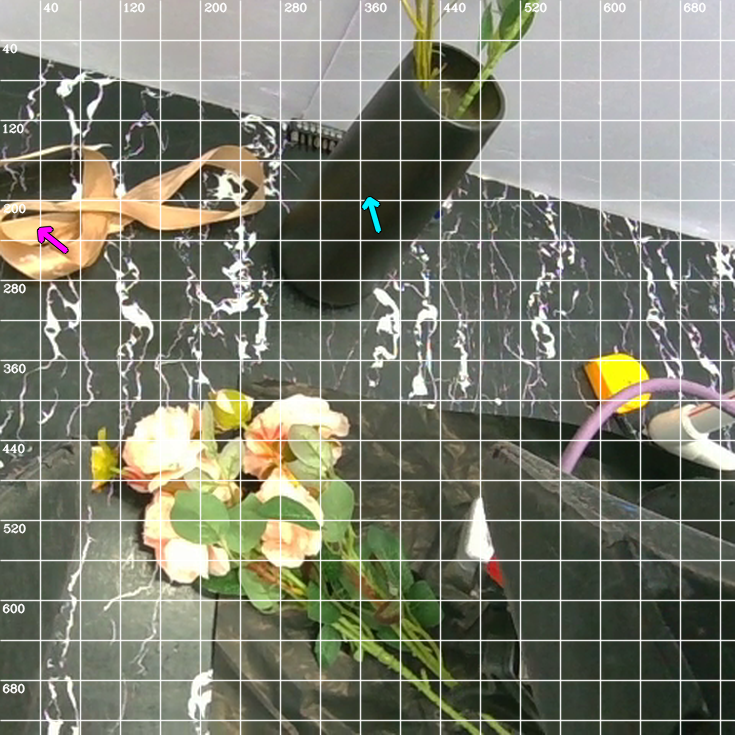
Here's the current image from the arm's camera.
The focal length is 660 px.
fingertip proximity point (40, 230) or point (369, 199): point (369, 199)
